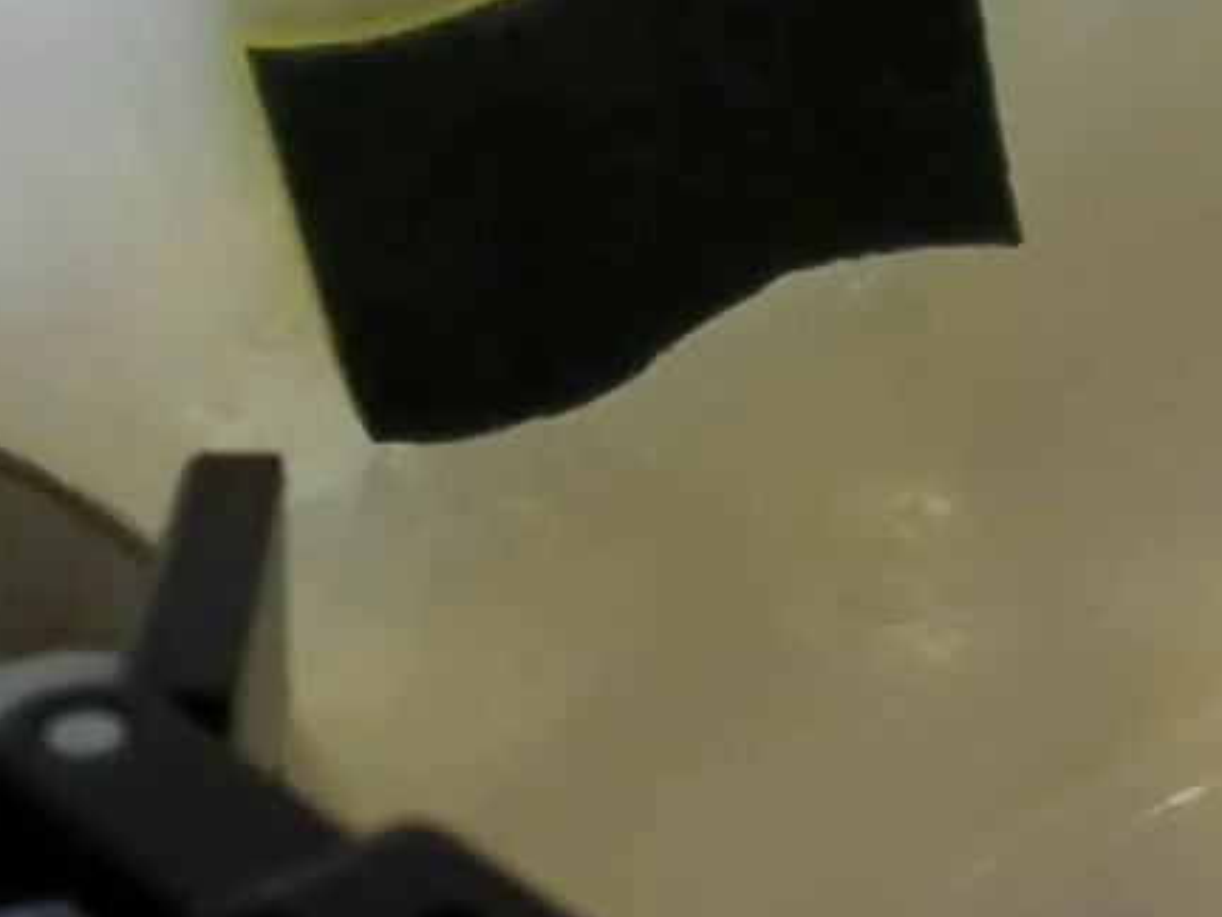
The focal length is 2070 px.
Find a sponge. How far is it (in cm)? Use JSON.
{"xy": [688, 123], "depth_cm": 34.6}
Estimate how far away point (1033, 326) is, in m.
0.37
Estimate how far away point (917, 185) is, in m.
0.36
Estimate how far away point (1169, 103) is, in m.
0.36
